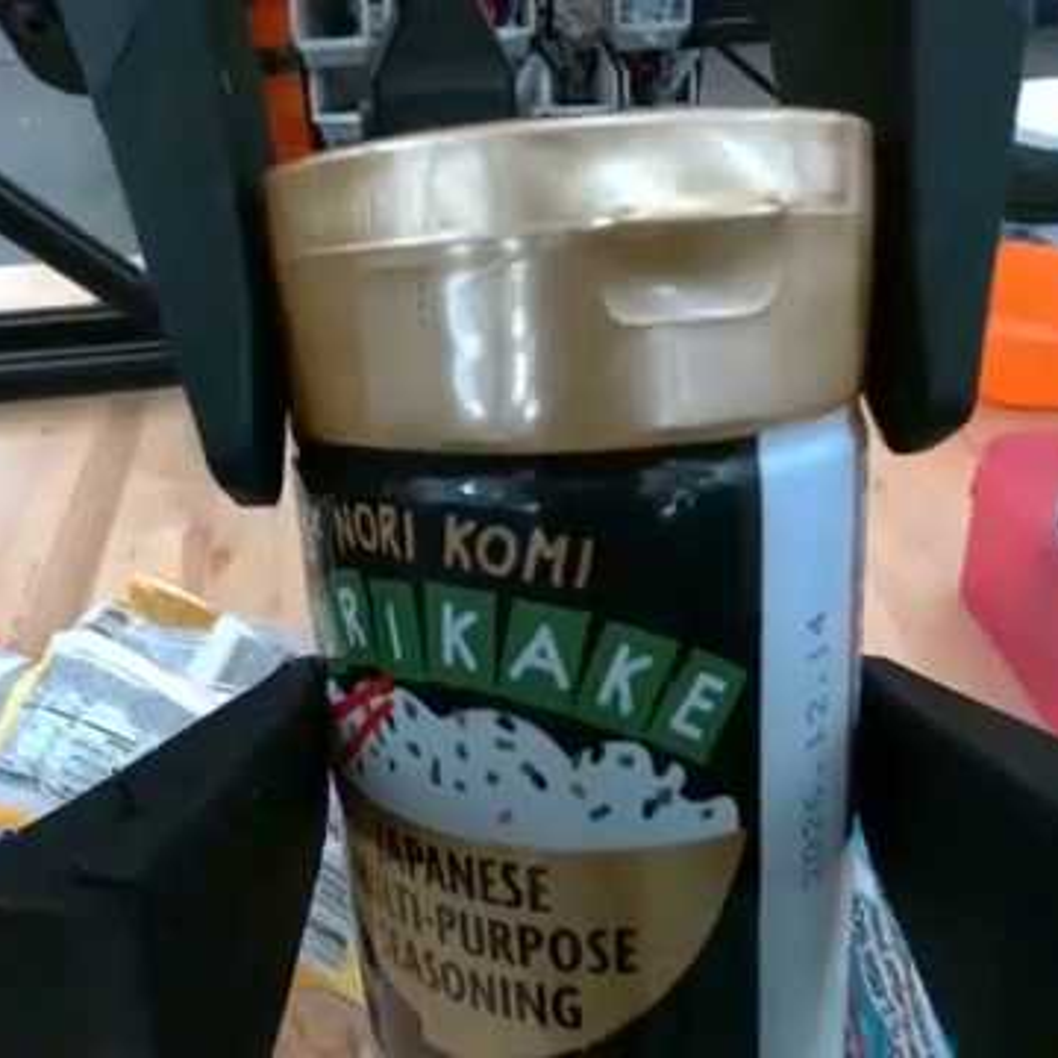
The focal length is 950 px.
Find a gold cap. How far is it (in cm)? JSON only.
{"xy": [577, 283], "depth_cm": 6.8}
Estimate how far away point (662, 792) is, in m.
0.077
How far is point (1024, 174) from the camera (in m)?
1.582
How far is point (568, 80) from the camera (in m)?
2.087
